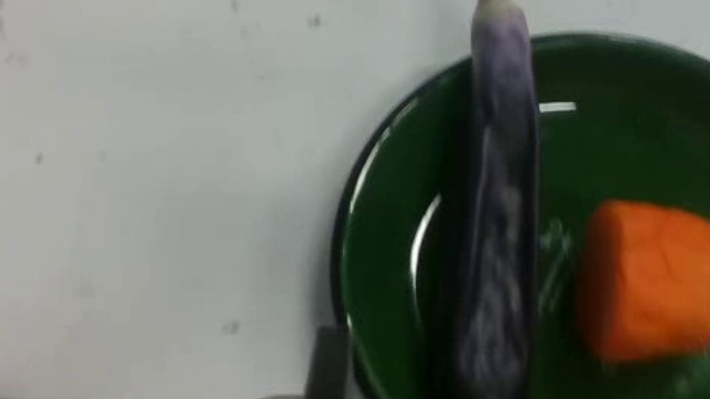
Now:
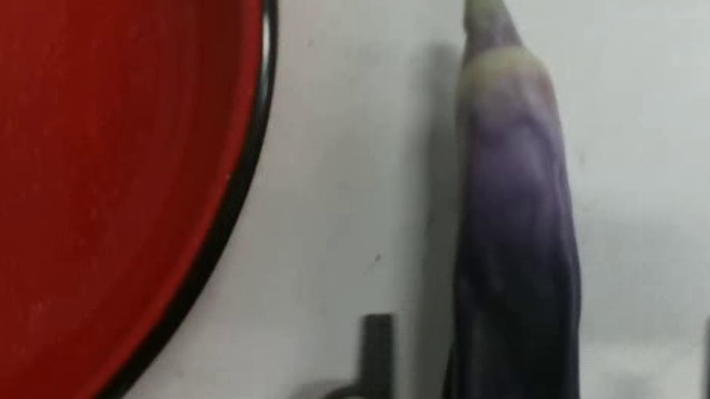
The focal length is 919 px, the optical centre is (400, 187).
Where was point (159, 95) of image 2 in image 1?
out of view
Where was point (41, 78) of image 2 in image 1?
out of view
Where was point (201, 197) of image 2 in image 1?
out of view
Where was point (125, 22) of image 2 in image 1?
out of view
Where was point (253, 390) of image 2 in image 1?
out of view
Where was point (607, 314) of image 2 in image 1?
out of view
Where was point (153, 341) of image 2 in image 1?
out of view
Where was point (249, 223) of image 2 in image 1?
out of view
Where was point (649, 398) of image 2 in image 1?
out of view
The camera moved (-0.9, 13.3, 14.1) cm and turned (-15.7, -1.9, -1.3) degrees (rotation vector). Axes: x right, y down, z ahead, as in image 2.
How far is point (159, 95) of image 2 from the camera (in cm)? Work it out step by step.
Match in image 1: out of view, so can't triangulate
Depth by eye ≈ 24.0 cm
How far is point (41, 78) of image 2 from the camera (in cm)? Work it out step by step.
Match in image 1: out of view, so can't triangulate
Depth by eye ≈ 24.3 cm
